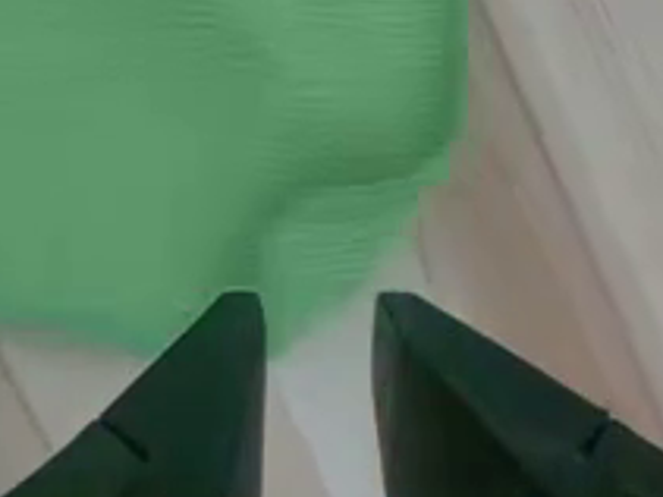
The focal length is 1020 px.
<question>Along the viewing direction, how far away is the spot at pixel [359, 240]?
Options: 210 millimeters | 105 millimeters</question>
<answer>210 millimeters</answer>
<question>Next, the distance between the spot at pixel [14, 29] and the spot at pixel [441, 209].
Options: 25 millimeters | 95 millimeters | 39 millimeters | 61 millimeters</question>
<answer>95 millimeters</answer>
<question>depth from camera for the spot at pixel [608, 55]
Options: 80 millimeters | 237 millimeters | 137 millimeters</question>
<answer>237 millimeters</answer>
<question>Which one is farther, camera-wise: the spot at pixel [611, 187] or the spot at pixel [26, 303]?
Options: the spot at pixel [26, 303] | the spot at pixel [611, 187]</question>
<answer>the spot at pixel [611, 187]</answer>
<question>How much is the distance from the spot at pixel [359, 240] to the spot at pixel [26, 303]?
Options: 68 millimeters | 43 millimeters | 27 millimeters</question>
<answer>68 millimeters</answer>
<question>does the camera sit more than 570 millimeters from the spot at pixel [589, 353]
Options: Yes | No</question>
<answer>No</answer>
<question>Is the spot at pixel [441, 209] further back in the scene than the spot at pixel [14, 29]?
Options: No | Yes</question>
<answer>Yes</answer>
